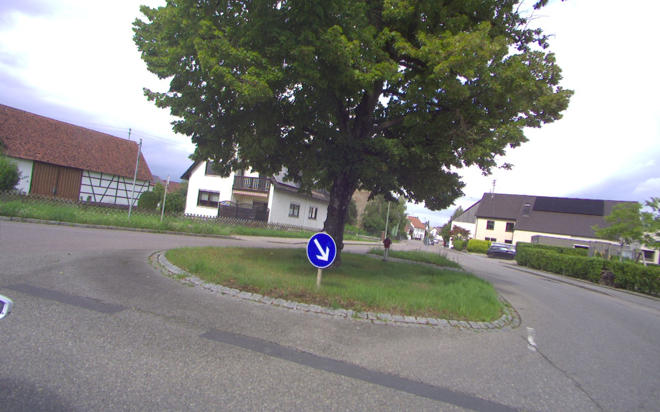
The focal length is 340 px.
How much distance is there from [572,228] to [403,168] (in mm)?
41576

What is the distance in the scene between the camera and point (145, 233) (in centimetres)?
1326

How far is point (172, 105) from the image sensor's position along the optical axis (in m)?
6.71

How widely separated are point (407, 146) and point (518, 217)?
43.4m

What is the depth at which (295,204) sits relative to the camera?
105 feet

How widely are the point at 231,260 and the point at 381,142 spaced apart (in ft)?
15.0

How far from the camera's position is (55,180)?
34513 mm

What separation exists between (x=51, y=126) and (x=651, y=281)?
50.0m

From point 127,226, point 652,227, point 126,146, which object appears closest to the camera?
point 127,226

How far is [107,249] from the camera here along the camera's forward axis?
8.33 m

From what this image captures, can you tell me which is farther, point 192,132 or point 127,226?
point 127,226

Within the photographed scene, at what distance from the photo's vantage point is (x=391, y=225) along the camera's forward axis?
50010 mm

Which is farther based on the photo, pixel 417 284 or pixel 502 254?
pixel 502 254

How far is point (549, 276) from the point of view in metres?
19.2

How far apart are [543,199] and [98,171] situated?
5577cm

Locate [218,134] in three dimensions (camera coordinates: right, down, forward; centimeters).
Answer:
(-238, -164, 712)

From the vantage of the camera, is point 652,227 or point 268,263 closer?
point 268,263

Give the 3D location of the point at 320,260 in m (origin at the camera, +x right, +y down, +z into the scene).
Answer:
(-0.19, 0.76, 5.95)

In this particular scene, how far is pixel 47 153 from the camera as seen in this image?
3382 centimetres

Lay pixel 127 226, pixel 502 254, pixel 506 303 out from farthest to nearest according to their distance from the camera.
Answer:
pixel 502 254
pixel 127 226
pixel 506 303

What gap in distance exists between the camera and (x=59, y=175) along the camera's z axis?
3435 centimetres

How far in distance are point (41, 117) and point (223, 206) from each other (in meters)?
23.7

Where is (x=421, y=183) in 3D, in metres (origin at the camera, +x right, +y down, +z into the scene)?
(2.36, -0.80, 8.90)
